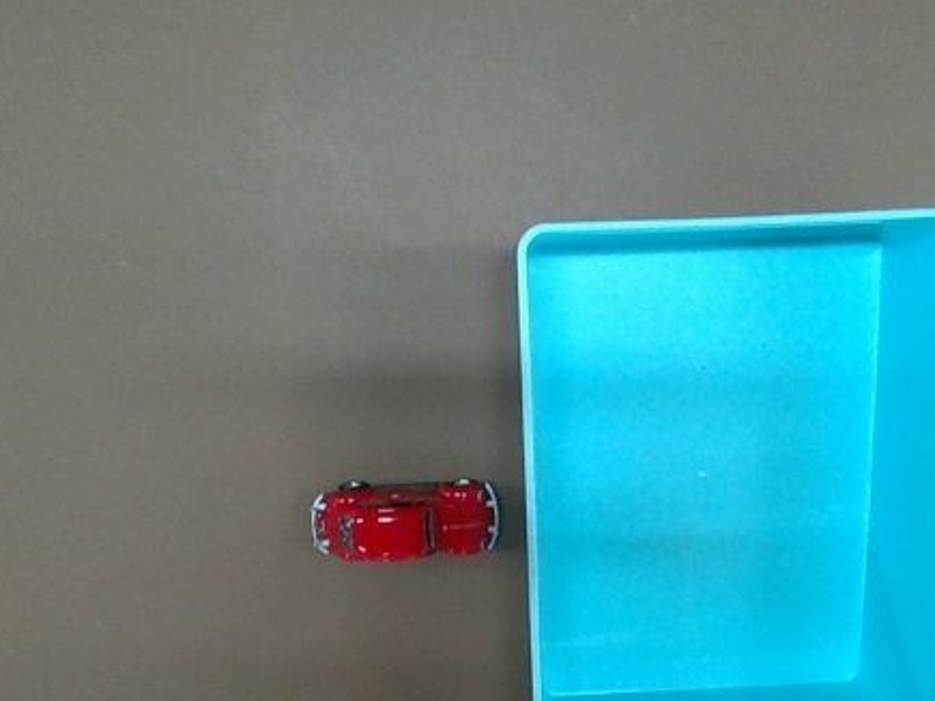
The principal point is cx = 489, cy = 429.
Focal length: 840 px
How is the toy positioned relative to the camera? Give its x, y, z in m, where the axes are x right, y down, z forward.
(-0.050, 0.056, 0.496)
